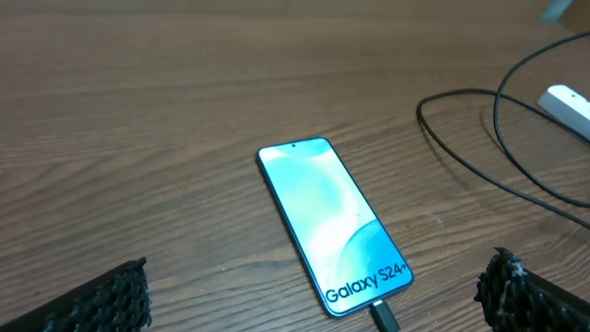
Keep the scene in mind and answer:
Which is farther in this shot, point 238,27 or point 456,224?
point 238,27

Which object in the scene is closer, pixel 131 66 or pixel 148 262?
pixel 148 262

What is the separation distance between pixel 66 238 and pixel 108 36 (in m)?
0.27

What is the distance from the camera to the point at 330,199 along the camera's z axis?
27.8 centimetres

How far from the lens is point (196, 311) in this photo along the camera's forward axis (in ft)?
0.69

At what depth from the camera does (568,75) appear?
0.59 metres

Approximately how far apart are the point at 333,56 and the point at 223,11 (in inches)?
6.90

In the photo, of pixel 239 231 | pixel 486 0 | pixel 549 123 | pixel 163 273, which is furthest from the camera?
pixel 486 0

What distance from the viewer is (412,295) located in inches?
9.55

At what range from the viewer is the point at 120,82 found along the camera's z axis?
34.1 cm

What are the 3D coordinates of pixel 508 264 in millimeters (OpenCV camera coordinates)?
(55, 26, 83)

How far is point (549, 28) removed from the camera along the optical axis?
29.56 inches

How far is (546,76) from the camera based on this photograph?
0.56 meters

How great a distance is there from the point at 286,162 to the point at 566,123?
0.43 meters

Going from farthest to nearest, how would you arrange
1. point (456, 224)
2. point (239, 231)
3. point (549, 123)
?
point (549, 123)
point (456, 224)
point (239, 231)

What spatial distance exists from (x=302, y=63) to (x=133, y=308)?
1.271 ft

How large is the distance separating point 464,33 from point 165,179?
0.61 meters

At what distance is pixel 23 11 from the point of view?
39.3cm

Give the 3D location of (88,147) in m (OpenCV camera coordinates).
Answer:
(-0.173, -0.016, 0.280)

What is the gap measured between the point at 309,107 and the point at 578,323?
327 millimetres

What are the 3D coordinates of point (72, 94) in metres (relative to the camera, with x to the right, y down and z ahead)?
(-0.212, -0.068, 0.317)

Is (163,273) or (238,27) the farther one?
(238,27)

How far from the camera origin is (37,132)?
28.1 cm
